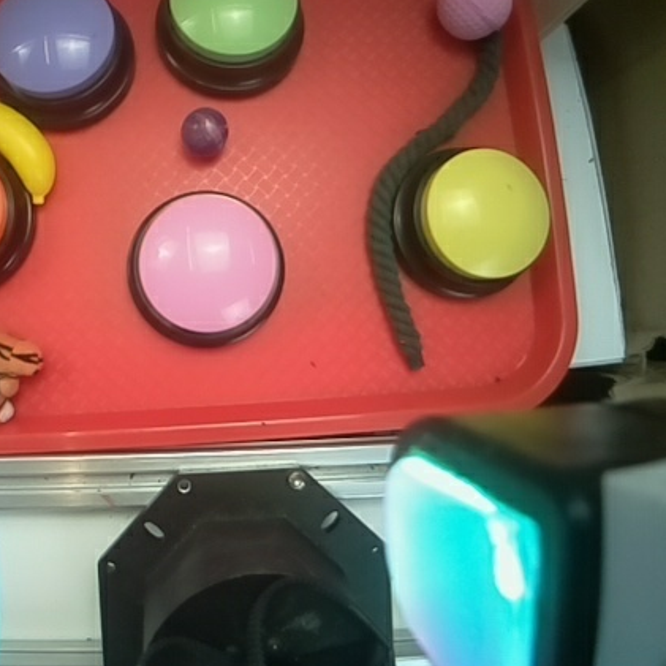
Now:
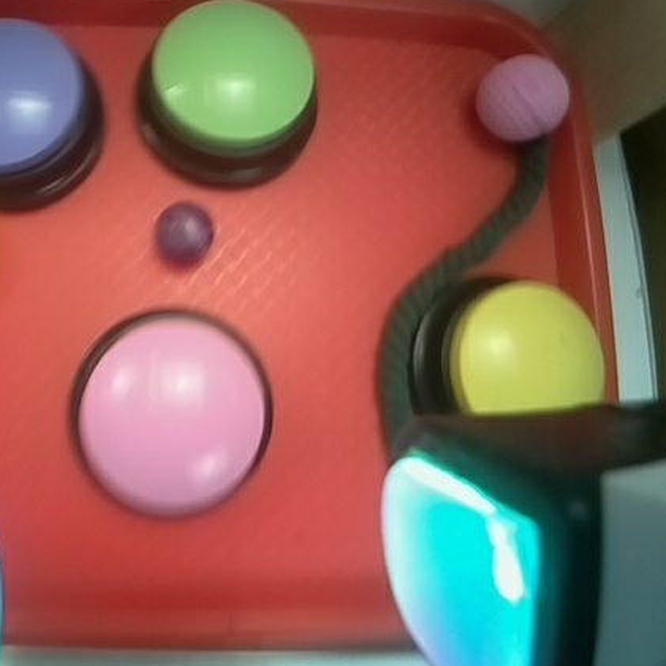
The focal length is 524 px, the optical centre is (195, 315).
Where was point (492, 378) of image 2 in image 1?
[454, 224]
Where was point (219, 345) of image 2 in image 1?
[237, 212]
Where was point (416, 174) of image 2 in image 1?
[390, 74]
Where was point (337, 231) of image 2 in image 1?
[327, 125]
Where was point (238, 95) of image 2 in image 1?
[238, 21]
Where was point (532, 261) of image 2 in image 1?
[492, 137]
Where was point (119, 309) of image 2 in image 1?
[158, 199]
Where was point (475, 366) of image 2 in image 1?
[439, 215]
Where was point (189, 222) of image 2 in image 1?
[207, 122]
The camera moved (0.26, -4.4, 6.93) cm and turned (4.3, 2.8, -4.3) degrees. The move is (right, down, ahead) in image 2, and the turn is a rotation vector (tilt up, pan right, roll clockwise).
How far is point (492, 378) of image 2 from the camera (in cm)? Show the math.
In image 1: (454, 224)
Lens distortion: too large to triangulate
Depth by eye ≈ 21.3 cm
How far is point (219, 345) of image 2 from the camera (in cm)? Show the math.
In image 1: (237, 212)
Lens distortion: small
With the camera's turn undone = (237, 212) rotated by (-4.3, -2.8, 4.3) degrees = (217, 255)
Disparity in y = 255 - 345 = -90 px
Pixels from centre = 255 - 315 = -60 px
Depth = (focal length × move down - pixels from centre × move ahead) / disparity = (524 × (-4.4) - (-60) × 6.93) / (-90) = (-2305.6 - (-415.8)) / (-90) = -1889.8 / (-90) = 21.0 cm
